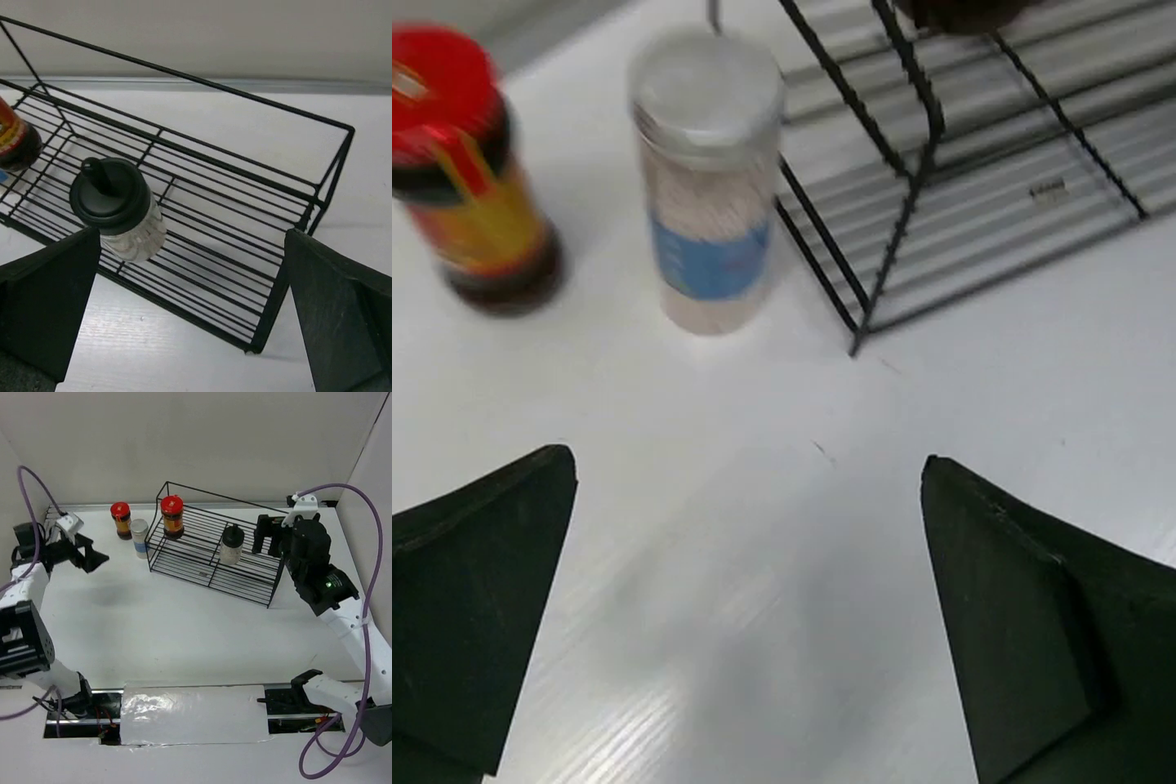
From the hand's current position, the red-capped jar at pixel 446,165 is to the left.
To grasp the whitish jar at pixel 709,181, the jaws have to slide left.
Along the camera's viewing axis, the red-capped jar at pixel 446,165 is 9.7 inches out.
